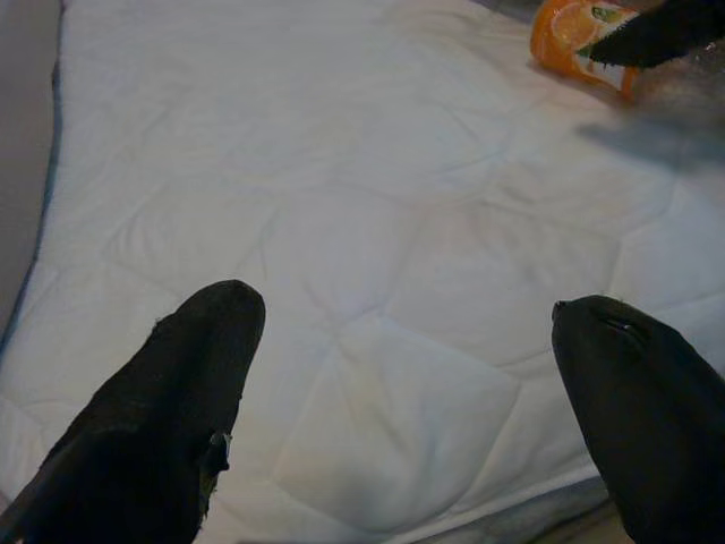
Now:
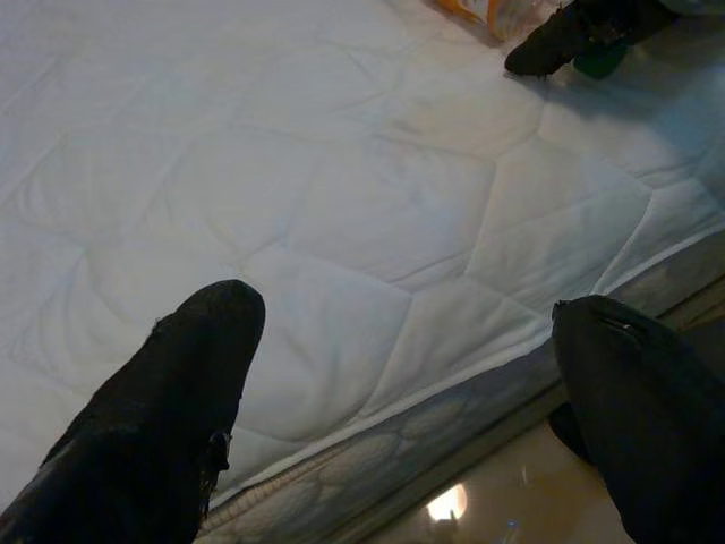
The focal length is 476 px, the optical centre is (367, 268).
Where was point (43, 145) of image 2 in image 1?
[146, 190]
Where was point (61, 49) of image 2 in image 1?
[171, 97]
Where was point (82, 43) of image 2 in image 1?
[190, 92]
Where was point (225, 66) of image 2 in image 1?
[328, 121]
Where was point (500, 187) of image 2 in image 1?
[623, 269]
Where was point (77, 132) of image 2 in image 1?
[179, 178]
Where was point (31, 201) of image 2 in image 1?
[130, 245]
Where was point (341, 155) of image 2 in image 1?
[447, 222]
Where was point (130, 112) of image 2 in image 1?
[231, 162]
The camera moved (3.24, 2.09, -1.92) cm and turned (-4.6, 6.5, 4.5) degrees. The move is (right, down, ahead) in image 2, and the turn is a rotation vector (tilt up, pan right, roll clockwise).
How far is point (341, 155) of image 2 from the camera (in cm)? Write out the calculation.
In image 1: (447, 222)
Lens distortion: small
Without the rotation = (447, 222) rotated by (4.6, -6.5, -4.5) degrees = (388, 180)
Disparity in x = 388 − 341 = 47 px
Pixels from centre = 388 − 367 = 21 px
Depth = (focal length × move right − pixels from centre × move ahead) ÷ disparity = (476 × 3.24 − 21 × (-1.92)) ÷ 47 = (1542.24 − (-40.32)) ÷ 47 = 1582.56 ÷ 47 = 33.7 cm
